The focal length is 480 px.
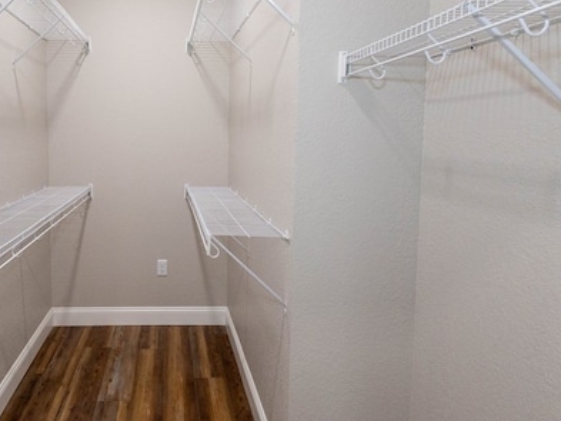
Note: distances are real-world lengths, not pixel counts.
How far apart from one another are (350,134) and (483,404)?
84 cm

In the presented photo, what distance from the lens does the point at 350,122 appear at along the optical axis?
5.20 feet

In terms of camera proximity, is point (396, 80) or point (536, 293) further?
point (396, 80)

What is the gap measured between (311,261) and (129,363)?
1.66 meters

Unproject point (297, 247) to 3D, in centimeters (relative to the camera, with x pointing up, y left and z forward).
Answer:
(-12, -5, 161)

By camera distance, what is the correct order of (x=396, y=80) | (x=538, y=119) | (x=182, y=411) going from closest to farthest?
(x=538, y=119) < (x=396, y=80) < (x=182, y=411)

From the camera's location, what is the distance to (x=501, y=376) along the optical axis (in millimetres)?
1277

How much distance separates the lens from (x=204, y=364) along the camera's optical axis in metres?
2.81

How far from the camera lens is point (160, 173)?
124 inches

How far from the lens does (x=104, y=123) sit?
3.03 metres

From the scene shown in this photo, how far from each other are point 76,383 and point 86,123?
5.26 ft

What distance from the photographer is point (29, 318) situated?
265 cm

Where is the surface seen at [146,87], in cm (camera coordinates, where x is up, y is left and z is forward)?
(82, 90, 305)

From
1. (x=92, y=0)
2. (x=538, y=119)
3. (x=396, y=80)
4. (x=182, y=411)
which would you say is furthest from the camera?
(x=92, y=0)

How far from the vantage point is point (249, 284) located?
2.48 m

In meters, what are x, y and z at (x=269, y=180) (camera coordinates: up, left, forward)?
(0.13, 0.05, 1.96)

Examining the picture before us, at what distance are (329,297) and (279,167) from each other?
1.64 ft

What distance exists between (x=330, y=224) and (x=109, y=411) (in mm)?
1498

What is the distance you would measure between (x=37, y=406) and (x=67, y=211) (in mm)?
984

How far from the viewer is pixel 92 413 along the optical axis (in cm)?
224

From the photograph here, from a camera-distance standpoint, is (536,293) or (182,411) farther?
(182,411)

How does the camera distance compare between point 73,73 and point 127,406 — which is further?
point 73,73

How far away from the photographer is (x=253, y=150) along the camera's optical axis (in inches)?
91.4
